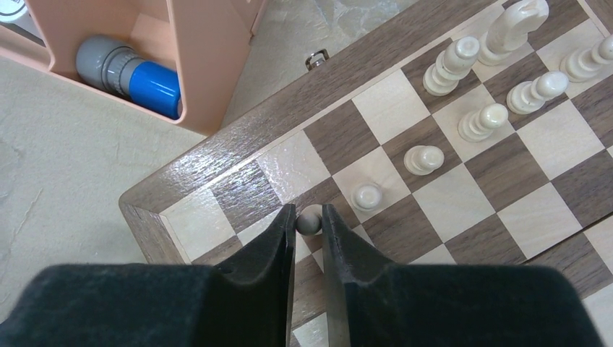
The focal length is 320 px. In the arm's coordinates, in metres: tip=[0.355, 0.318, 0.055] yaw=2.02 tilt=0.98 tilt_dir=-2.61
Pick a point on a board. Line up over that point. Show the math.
Board: at (512, 206)
Where the gripper would land: (308, 210)
Offset right in the image: about 0.101 m
Offset up in the image: about 0.001 m
Image right, in the arm's axes = (cos(yaw), sin(yaw)) = (cos(2.02), sin(2.02)) = (-0.434, 0.901)
Image up, in the arm's axes = (-sin(yaw), cos(yaw)) = (-0.901, -0.434)
Move = offset right * image right + offset up * image up = 0.101 * (-0.434, 0.901) + 0.001 * (-0.901, -0.434) = (-0.045, 0.091) m
Target = tip + move = (0.355, 0.318) + (-0.045, 0.091) = (0.310, 0.409) m
Length of the move = sqrt((-0.045)^2 + 0.091^2) = 0.102 m
Lined up before moving (within 0.02 m)? 0.102 >= 0.02, so no
